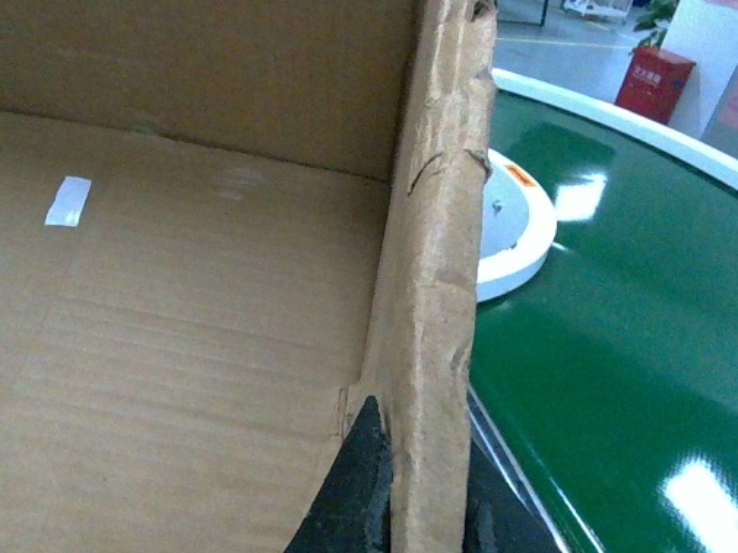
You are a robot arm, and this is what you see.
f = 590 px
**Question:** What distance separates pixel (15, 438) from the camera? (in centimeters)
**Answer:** 23.9 centimeters

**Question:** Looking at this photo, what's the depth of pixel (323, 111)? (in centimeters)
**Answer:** 28.2 centimeters

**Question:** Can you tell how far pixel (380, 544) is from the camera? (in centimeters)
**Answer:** 6.7 centimeters

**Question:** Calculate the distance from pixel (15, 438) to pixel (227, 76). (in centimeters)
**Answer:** 18.4 centimeters

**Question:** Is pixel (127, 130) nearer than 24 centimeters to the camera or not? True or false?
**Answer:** false

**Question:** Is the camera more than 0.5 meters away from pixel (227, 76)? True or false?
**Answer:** false

